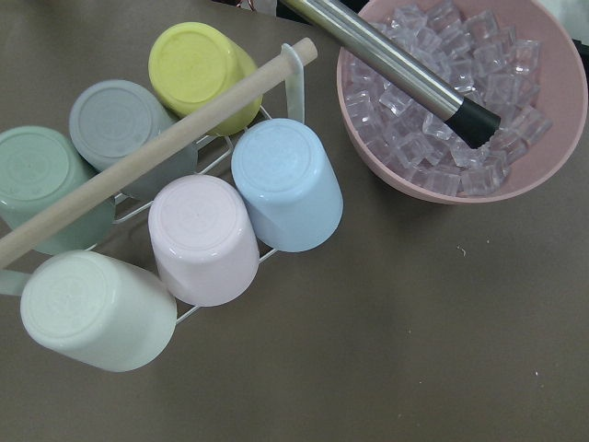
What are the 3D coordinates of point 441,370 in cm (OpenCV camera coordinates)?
(13.1, 13.2, 38.3)

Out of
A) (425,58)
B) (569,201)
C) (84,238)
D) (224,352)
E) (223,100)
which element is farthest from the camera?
(569,201)

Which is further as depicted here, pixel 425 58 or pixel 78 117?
pixel 425 58

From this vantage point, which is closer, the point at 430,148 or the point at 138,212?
the point at 430,148

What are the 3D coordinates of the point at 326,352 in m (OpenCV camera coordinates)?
(0.028, 0.116, 0.385)

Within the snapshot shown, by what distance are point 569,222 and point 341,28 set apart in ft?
0.941

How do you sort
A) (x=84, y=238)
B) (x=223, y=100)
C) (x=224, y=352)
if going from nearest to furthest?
(x=223, y=100), (x=84, y=238), (x=224, y=352)

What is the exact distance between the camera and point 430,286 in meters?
0.398

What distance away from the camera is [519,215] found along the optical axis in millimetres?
412

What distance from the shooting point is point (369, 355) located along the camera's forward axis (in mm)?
385

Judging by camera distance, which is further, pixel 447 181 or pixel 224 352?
pixel 224 352

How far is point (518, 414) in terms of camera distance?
37.7 cm

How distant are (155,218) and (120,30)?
299 millimetres

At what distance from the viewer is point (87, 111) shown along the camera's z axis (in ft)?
0.844

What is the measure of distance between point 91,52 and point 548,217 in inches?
19.11

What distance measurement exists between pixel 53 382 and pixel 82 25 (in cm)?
35.4

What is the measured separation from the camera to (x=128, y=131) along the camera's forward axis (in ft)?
0.849

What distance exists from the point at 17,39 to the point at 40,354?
0.320 meters

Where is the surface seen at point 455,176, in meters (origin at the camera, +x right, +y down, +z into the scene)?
(0.135, -0.040, 0.361)

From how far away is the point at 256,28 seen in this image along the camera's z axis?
1.471 ft

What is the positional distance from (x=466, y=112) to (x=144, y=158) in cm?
24.2

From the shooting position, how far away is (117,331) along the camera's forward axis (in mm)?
242

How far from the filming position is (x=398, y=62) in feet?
1.063
